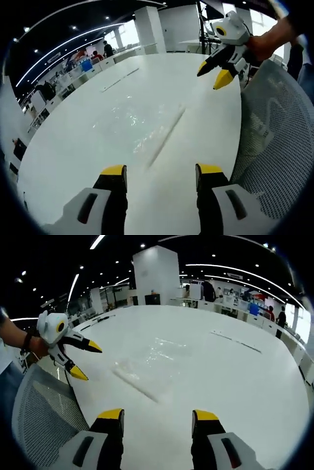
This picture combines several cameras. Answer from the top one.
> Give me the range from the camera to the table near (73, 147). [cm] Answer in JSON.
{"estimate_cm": 23.6}
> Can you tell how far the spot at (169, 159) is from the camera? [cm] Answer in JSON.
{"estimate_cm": 18.1}
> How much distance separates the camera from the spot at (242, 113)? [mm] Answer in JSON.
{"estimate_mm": 220}
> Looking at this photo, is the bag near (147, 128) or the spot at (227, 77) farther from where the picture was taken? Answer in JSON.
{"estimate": "bag near (147, 128)"}
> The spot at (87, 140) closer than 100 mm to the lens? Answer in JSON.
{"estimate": false}
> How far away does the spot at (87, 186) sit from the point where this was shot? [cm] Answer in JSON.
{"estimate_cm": 14.9}
